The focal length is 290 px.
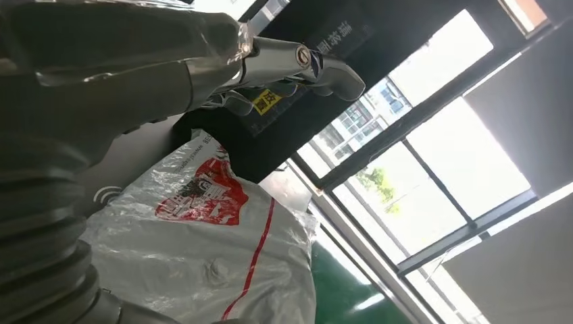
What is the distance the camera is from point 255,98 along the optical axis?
15.84 inches
